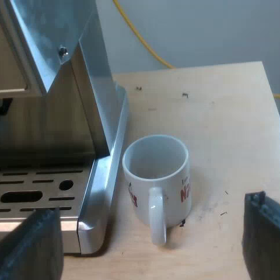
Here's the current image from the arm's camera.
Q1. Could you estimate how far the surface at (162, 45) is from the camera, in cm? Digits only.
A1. 141.3

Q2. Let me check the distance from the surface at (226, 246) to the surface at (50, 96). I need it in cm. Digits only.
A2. 28.9

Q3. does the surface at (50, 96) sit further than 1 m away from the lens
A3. nope

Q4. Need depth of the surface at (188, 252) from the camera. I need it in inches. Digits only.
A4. 17.2

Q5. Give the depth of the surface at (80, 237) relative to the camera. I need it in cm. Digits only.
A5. 42.5

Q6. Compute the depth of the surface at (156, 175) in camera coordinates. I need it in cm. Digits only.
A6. 48.6

